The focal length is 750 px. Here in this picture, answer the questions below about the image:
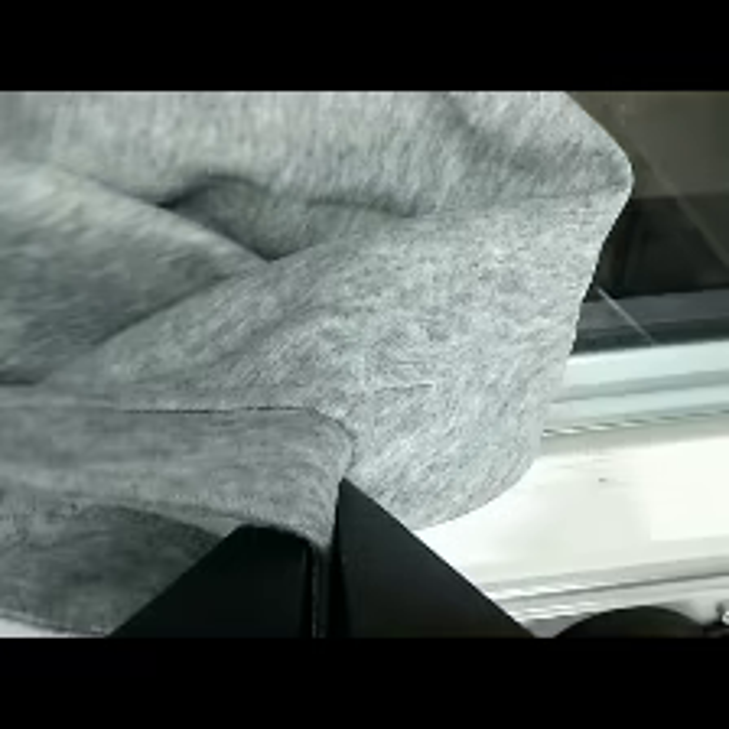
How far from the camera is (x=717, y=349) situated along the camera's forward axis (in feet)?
1.038

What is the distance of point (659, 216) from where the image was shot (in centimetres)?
28.3

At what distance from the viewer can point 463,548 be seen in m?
0.355

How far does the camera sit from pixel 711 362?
0.319 meters

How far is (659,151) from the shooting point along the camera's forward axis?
26.9 centimetres

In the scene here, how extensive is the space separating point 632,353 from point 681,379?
0.028 meters

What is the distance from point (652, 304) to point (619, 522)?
0.112 meters

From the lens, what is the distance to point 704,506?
35.9 cm

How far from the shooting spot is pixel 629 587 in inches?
14.80

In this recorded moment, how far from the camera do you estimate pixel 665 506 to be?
35.6cm

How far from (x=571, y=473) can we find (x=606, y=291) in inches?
3.45

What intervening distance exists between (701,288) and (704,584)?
0.164 m

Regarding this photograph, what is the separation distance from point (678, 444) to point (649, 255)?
0.317ft

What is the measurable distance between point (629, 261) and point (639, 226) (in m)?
0.014

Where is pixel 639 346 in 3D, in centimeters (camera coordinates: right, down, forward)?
(13.5, -2.4, 31.2)

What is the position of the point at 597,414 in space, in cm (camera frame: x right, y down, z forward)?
(12.3, 0.4, 32.7)

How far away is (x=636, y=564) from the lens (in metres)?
0.372

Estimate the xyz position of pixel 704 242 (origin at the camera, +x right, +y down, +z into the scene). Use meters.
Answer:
(0.151, -0.063, 0.290)
